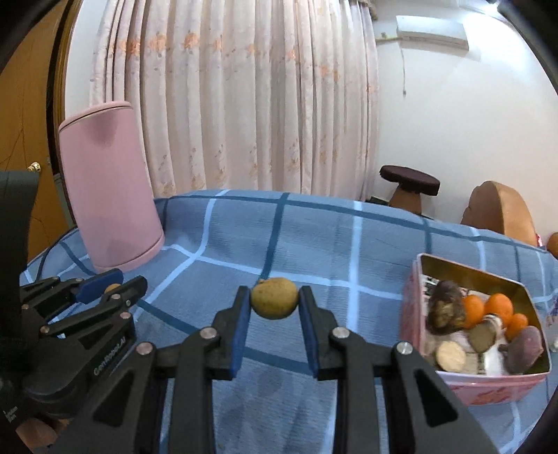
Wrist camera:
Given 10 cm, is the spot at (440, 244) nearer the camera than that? no
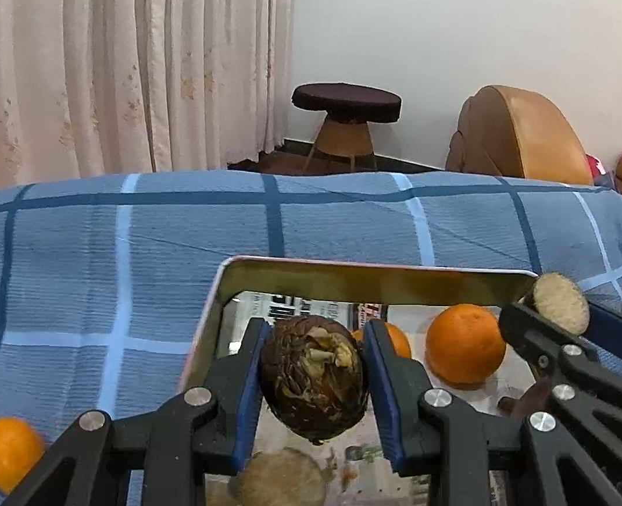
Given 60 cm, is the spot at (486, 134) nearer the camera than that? no
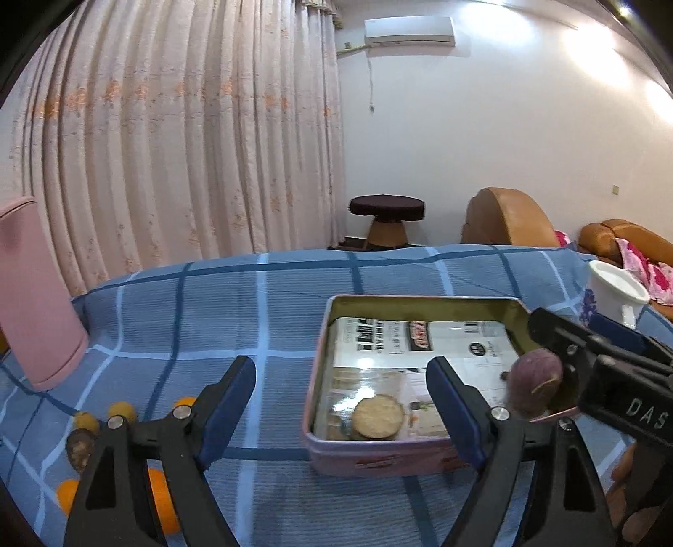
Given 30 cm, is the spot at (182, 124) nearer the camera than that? no
